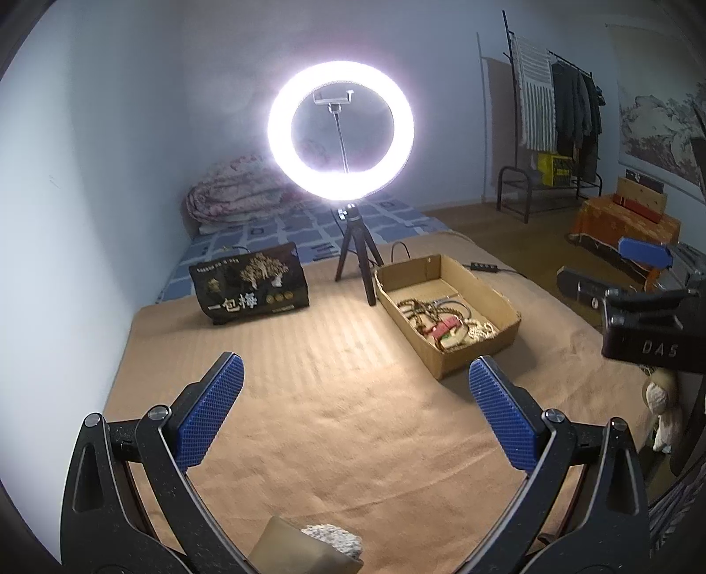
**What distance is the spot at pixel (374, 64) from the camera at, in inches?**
55.0 in

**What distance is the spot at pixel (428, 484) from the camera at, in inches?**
9.4 in

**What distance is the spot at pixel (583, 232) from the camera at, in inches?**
49.9 in

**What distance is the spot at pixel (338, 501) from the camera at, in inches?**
9.2 in

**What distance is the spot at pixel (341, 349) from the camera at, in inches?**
17.8 in

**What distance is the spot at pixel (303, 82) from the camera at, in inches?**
14.3 in

